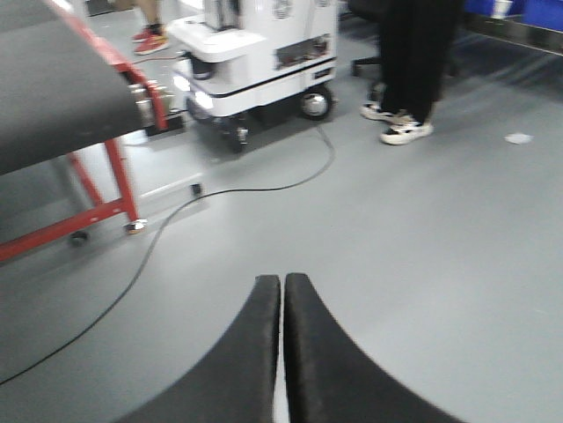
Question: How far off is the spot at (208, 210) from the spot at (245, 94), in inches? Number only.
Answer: 23.4

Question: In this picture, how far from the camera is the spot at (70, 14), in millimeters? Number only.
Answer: 1196

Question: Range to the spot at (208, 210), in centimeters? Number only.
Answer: 176.7

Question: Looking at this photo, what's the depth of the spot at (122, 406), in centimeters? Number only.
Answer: 111.5

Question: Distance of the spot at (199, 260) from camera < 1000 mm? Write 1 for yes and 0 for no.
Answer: 0

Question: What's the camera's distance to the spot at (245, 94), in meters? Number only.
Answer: 2.009

